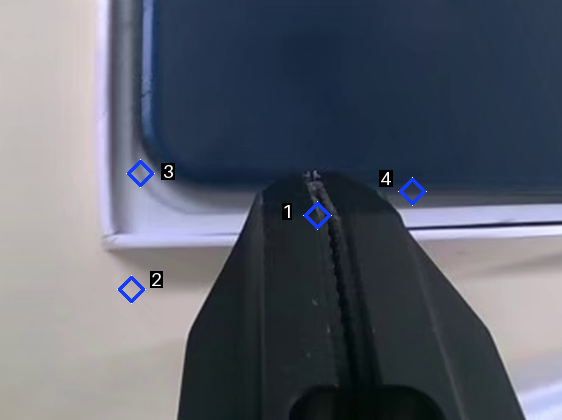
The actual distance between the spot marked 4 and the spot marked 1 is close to 56 mm.
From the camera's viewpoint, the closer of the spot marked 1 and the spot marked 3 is the spot marked 1.
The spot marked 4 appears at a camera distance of 131 mm.
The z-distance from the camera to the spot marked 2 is 129 mm.
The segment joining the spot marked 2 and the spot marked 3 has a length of 24 mm.
